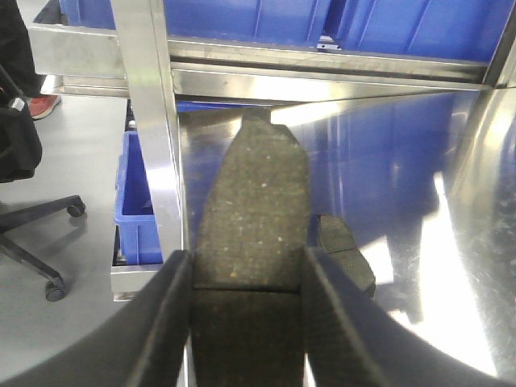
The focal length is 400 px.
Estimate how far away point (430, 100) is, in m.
0.668
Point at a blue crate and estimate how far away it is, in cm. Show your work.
Pixel: (439, 28)
Edges: (326, 30), (502, 30)
Apparent size = 502 - 326 = 176 px
True size ≈ 30.1 cm
Distance from the camera = focal length * true size / apparent size = 400 * 30.1 / 176 = 68.4 cm
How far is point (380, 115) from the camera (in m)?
0.623
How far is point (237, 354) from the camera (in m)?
0.109
